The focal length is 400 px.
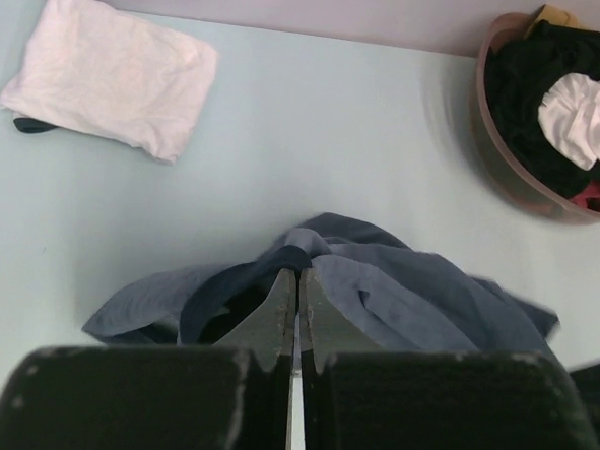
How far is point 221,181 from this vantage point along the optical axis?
578 mm

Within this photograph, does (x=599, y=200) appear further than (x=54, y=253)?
Yes

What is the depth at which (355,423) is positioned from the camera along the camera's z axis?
0.102ft

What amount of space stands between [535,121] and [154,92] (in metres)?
0.584

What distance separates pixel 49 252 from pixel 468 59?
791 millimetres

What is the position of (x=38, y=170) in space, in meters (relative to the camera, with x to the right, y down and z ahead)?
(-0.343, -0.072, 0.516)

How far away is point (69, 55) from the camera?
53.7 cm

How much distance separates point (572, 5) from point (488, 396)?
89.5 centimetres

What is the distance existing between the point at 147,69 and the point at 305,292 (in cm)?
55.5

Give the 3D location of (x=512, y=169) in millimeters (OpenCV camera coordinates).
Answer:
(332, -88, 617)

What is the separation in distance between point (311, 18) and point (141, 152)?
1.163 ft

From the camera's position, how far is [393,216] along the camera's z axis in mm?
640

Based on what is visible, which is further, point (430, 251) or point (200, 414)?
point (430, 251)

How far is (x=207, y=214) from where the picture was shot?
561mm

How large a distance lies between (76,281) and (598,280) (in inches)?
33.85

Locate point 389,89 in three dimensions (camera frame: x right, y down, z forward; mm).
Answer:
(158, -241, 704)

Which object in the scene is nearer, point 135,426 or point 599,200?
point 135,426

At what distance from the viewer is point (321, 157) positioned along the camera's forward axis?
632mm

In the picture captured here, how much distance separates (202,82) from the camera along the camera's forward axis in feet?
1.918

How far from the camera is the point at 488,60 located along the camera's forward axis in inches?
26.14

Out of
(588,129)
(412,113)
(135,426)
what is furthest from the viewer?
(412,113)

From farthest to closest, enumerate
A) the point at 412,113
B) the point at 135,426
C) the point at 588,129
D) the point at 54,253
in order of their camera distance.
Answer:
the point at 412,113 → the point at 588,129 → the point at 54,253 → the point at 135,426

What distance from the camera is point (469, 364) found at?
3.3cm
